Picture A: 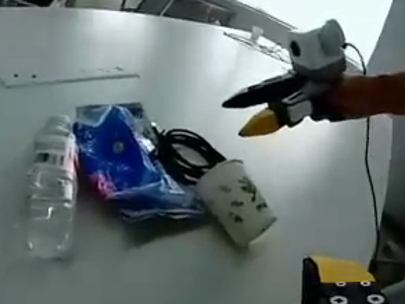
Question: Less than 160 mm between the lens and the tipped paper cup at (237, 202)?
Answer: No.

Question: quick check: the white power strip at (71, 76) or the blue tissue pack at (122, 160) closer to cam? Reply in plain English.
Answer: Depth-wise, of the white power strip at (71, 76) and the blue tissue pack at (122, 160), the nearer is the blue tissue pack.

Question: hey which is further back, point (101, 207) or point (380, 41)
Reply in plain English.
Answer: Comparing point (101, 207) with point (380, 41), the object at greater depth is point (380, 41).

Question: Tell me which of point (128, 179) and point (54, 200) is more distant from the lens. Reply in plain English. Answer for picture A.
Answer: For point (128, 179) versus point (54, 200), the deeper object is point (128, 179).

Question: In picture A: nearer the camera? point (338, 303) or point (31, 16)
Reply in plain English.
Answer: Between point (31, 16) and point (338, 303), the nearer to the camera turns out to be point (338, 303).

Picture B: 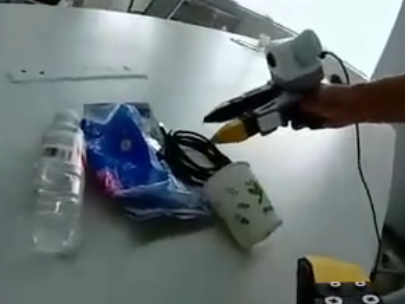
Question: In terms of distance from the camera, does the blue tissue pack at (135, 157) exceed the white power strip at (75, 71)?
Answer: No.

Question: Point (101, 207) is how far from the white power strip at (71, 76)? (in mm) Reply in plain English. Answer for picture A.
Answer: The real-world distance between the white power strip at (71, 76) and point (101, 207) is approximately 316 mm.

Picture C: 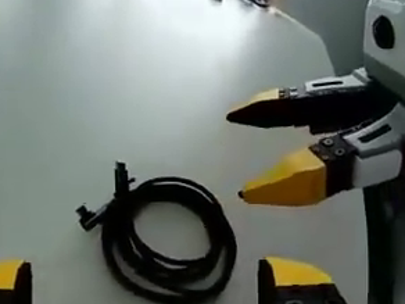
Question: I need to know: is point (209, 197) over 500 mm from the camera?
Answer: No.

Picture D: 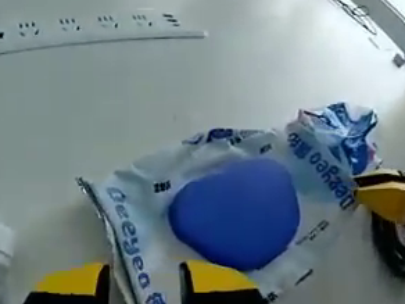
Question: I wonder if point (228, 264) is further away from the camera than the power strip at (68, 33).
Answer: No.

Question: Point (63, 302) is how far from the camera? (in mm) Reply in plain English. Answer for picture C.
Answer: Relative to the camera, point (63, 302) sits at a depth of 158 mm.

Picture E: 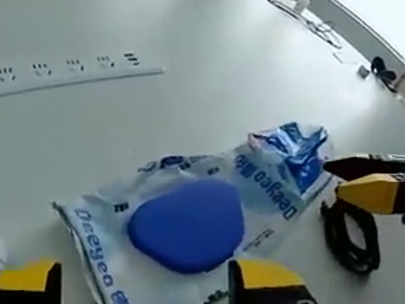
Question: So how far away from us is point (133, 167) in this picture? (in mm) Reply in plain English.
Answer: The estimated depth of point (133, 167) from the camera is 263 mm.

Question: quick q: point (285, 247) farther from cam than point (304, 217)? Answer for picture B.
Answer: No.

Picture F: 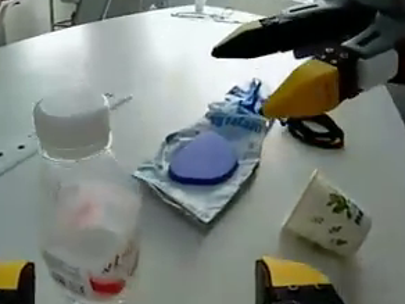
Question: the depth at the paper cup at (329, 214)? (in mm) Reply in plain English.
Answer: The paper cup at (329, 214) sits 261 mm from the camera.

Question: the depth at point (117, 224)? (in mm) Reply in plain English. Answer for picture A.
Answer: Along the camera's viewing axis, point (117, 224) is 284 mm out.

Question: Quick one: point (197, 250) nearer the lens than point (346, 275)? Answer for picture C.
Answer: Yes.

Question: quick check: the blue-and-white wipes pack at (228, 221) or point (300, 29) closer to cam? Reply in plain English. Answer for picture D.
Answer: Comparing how far the blue-and-white wipes pack at (228, 221) and point (300, 29) are from the camera, the nearer is the blue-and-white wipes pack at (228, 221).

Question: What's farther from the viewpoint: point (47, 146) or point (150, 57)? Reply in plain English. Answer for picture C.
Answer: Of point (47, 146) and point (150, 57), the one sitting further away is point (150, 57).

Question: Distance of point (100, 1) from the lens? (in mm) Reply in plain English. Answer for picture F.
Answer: From where the picture was taken, point (100, 1) is about 1247 mm away.

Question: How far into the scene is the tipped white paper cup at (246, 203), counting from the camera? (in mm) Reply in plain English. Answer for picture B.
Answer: From where the picture was taken, the tipped white paper cup at (246, 203) is about 308 mm away.

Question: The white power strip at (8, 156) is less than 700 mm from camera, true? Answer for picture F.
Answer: Yes.

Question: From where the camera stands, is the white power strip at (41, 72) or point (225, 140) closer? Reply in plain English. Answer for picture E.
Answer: From the camera's viewpoint, the closer of the white power strip at (41, 72) and point (225, 140) is the white power strip at (41, 72).

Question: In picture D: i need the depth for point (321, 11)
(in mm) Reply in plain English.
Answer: Seen from the camera, point (321, 11) lies at a depth of 752 mm.

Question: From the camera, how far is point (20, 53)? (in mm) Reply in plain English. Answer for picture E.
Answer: Point (20, 53) lies at roughly 285 mm from the camera.

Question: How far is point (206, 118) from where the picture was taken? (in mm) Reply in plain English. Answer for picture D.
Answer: The estimated depth of point (206, 118) from the camera is 253 mm.

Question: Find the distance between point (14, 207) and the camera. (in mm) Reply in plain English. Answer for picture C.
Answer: Looking through the camera, point (14, 207) is about 184 mm away.

